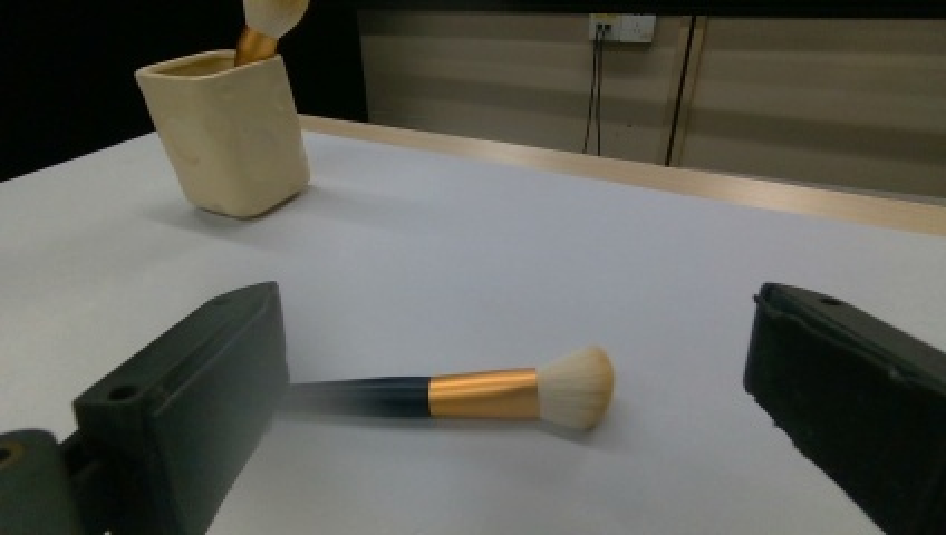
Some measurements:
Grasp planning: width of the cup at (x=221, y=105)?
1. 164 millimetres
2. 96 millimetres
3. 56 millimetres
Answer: 2. 96 millimetres
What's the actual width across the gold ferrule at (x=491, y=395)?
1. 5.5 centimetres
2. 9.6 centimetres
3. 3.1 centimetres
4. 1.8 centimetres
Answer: 4. 1.8 centimetres
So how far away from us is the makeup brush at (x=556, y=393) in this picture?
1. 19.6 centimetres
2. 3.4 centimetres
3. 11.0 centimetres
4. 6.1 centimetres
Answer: 1. 19.6 centimetres
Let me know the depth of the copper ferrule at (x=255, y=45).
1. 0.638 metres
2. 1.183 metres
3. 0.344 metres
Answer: 3. 0.344 metres
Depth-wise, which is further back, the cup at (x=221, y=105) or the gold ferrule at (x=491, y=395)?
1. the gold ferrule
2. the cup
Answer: 2. the cup
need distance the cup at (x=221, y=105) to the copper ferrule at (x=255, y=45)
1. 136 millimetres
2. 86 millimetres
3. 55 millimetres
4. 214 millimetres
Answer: 3. 55 millimetres
